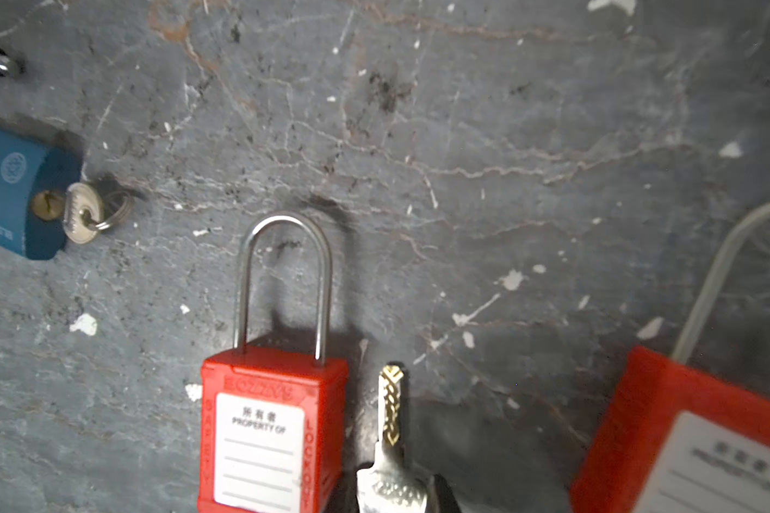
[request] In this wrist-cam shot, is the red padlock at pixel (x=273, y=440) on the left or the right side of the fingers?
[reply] Left.
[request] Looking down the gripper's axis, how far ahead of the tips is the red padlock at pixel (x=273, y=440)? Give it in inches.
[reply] 0.5in.
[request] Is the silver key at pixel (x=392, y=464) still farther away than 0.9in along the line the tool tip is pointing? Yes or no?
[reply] No.
